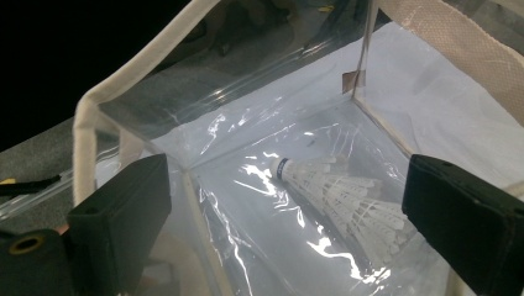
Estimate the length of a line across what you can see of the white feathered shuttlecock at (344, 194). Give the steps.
Real size ≈ 12.7 cm
Opposite edges: (306, 160), (401, 245)
Apparent size = √((401 − 306)² + (245 − 160)²) = 127 px
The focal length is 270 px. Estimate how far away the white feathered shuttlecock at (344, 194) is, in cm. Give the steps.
Distance from the camera = focal length × real size ÷ apparent size = 270 × 12.7 ÷ 127 = 27.0 cm
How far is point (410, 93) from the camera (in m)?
0.34
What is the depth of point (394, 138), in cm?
31.3
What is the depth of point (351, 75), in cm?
30.7
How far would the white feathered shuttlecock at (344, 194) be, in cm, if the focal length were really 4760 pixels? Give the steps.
Distance from the camera = focal length × real size ÷ apparent size = 4760 × 12.7 ÷ 127 = 476.0 cm
